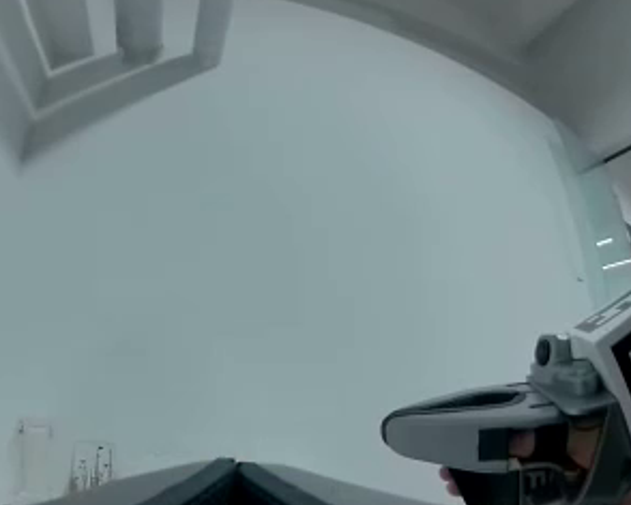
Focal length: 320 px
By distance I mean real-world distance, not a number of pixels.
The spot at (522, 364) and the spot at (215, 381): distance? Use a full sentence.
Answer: Going straight from the spot at (522, 364) to the spot at (215, 381) covers 1.119 meters.
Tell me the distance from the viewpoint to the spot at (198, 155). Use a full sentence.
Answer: The camera depth at the spot at (198, 155) is 0.838 meters.
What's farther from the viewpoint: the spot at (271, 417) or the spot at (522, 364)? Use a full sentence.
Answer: Measured from the camera, the farther of the spot at (271, 417) and the spot at (522, 364) is the spot at (522, 364).
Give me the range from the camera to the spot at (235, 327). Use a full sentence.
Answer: The camera depth at the spot at (235, 327) is 0.720 meters.
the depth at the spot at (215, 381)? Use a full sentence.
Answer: The camera sees the spot at (215, 381) at a depth of 0.658 meters.
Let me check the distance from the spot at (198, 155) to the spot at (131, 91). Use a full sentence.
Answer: The real-world distance between the spot at (198, 155) and the spot at (131, 91) is approximately 0.304 meters.
